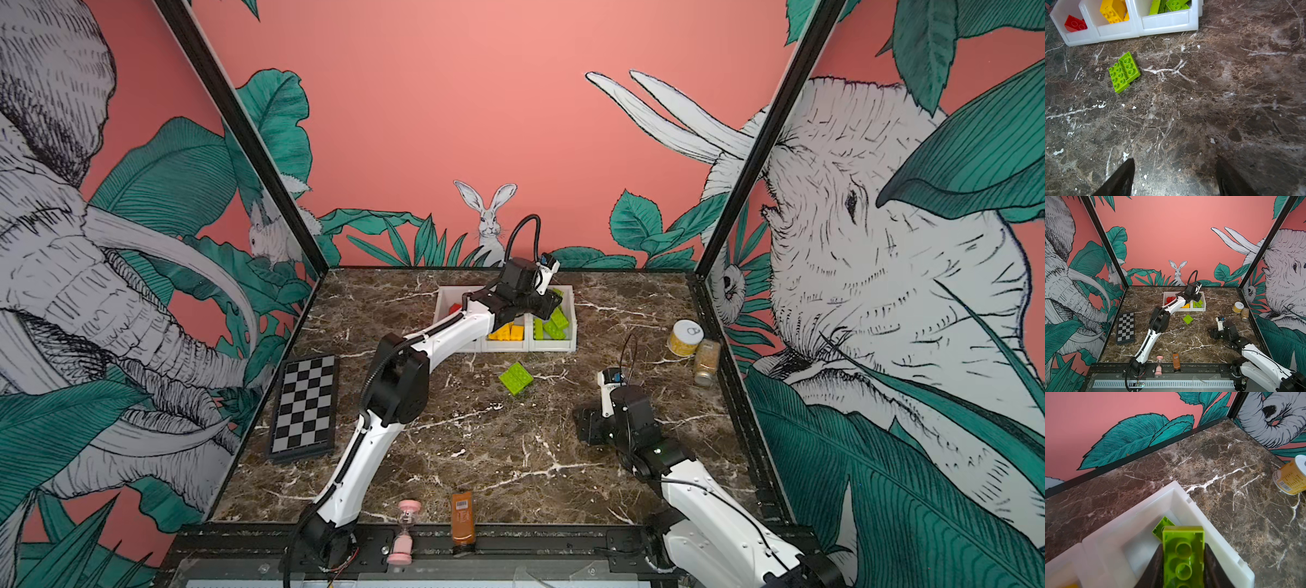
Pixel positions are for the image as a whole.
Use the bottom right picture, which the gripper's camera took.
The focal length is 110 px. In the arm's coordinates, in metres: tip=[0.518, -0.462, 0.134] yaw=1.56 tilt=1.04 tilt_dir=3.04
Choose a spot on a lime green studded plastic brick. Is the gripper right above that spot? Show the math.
Lime green studded plastic brick: pixel (1183, 561)
Where the gripper would land: (1182, 550)
Offset right in the image ≈ -0.001 m
Offset up in the image ≈ -0.007 m
Image right, in the arm's axes = (cos(yaw), sin(yaw)) = (cos(1.56), sin(1.56)) = (0.011, 1.000)
Image up, in the arm's axes = (-sin(yaw), cos(yaw)) = (-1.000, 0.011)
Move = offset right × image right + offset up × image up = -0.001 × (0.011, 1.000) + (-0.007) × (-1.000, 0.011) = (0.007, -0.001) m
New position = tip + move = (0.518, -0.462) + (0.007, -0.001) = (0.525, -0.463) m
Length of the move = √(0.007² + (-0.001)²) = 0.007 m
Lined up (within 0.02 m)? 0.007 < 0.02, so yes
